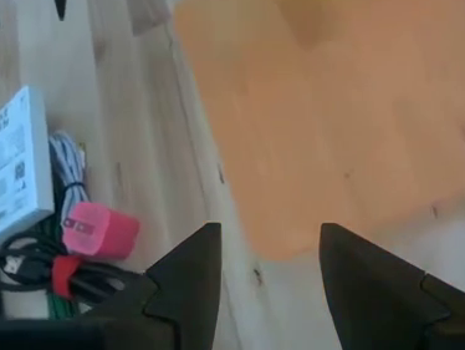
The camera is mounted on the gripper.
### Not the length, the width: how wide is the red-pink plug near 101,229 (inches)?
1.3 in

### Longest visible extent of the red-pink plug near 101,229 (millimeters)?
50 mm

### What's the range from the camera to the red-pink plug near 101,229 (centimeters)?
27.6 cm

